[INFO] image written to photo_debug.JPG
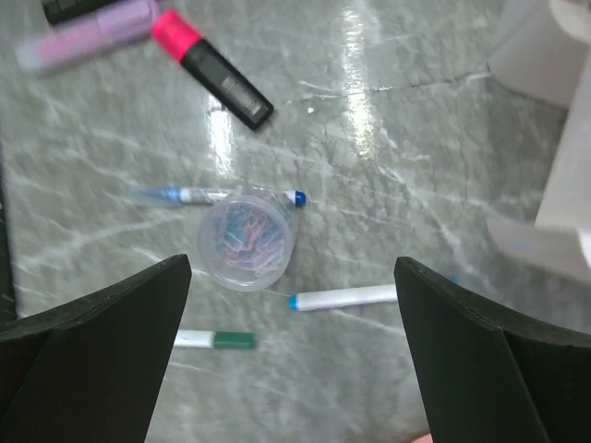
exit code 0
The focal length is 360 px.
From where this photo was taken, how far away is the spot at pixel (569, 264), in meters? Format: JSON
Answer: {"answer_m": 0.141}
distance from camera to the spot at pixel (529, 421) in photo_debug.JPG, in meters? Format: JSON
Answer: {"answer_m": 0.064}
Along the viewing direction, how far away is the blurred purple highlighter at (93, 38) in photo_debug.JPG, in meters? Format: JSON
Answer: {"answer_m": 0.270}
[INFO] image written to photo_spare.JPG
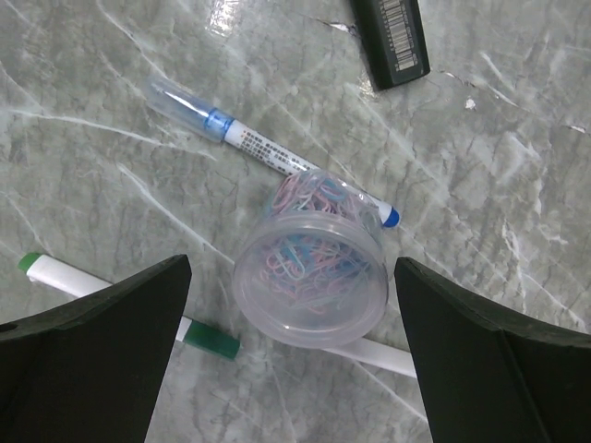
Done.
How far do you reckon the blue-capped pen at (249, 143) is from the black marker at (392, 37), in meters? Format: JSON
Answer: {"answer_m": 0.077}
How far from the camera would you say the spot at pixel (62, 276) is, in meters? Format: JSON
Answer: {"answer_m": 0.188}
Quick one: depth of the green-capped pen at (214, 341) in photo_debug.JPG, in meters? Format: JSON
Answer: {"answer_m": 0.272}
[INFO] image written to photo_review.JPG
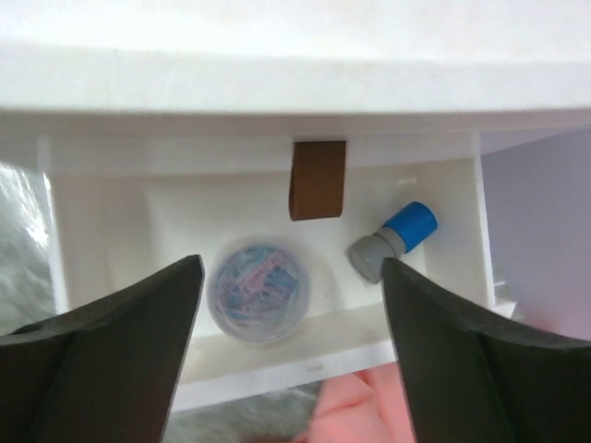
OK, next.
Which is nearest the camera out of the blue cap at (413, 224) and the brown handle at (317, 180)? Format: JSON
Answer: {"answer": "brown handle"}
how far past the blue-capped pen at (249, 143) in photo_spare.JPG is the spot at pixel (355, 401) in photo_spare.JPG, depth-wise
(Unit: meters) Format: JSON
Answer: {"answer_m": 0.054}
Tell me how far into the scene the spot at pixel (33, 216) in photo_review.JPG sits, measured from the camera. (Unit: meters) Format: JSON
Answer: {"answer_m": 0.295}
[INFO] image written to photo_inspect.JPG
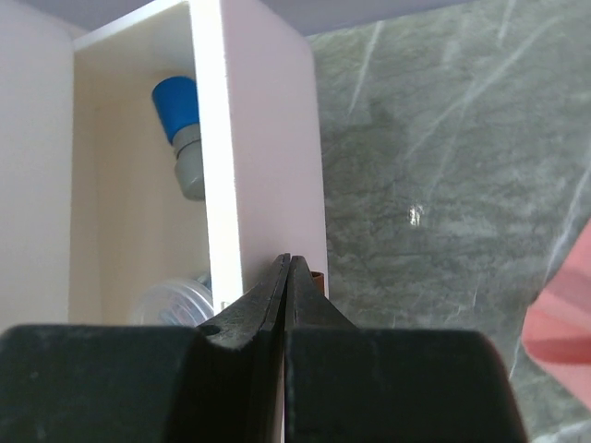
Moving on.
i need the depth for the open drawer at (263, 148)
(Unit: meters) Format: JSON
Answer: {"answer_m": 0.150}
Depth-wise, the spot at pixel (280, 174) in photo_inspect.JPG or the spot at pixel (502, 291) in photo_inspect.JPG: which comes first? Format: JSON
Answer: {"answer": "spot at pixel (280, 174) in photo_inspect.JPG"}
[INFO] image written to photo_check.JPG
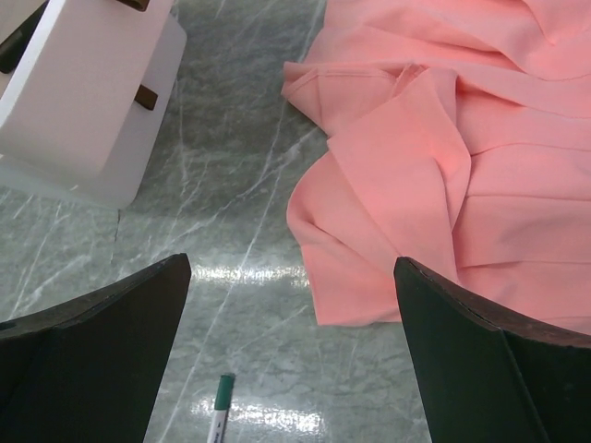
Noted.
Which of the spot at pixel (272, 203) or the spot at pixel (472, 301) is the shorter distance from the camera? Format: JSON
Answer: {"answer": "spot at pixel (472, 301)"}
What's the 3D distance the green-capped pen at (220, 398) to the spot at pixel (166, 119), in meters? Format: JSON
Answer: {"answer_m": 0.345}
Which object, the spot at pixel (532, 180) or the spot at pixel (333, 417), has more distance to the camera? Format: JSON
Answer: {"answer": "spot at pixel (333, 417)"}
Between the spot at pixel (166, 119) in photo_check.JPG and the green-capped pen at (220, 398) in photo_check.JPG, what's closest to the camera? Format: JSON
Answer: {"answer": "green-capped pen at (220, 398) in photo_check.JPG"}
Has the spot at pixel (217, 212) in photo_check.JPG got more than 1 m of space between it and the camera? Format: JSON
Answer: {"answer": false}
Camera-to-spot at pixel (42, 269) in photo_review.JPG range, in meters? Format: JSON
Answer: {"answer_m": 0.296}
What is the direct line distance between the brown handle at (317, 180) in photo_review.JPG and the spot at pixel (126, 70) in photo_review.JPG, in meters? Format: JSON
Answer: {"answer_m": 0.073}
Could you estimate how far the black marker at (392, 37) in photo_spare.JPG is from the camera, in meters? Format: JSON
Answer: {"answer_m": 0.152}
